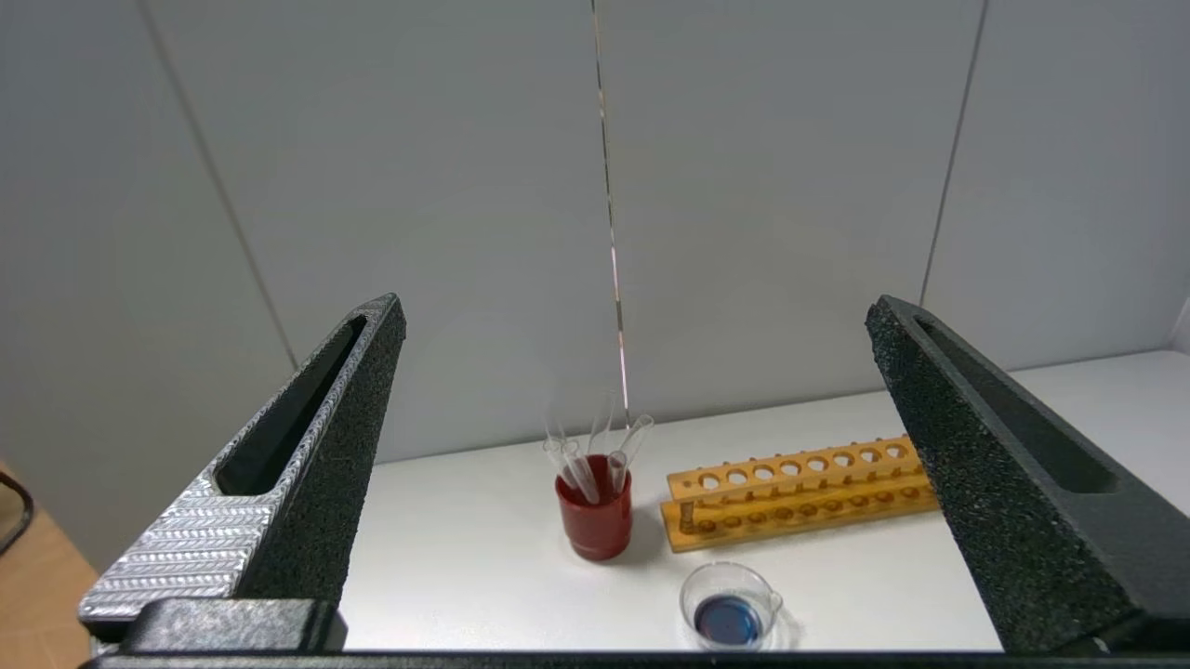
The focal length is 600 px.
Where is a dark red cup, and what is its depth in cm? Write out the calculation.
Location: (597, 523)
Endpoints: (561, 507), (630, 507)
Apparent span = 630 - 561 = 69 px
Physical span ~ 7.3 cm
Distance from the camera = focal length * physical span / apparent span = 600 * 7.3 / 69 = 63.5 cm
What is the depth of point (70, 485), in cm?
80.2
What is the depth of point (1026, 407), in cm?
8.8
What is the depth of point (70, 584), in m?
1.750
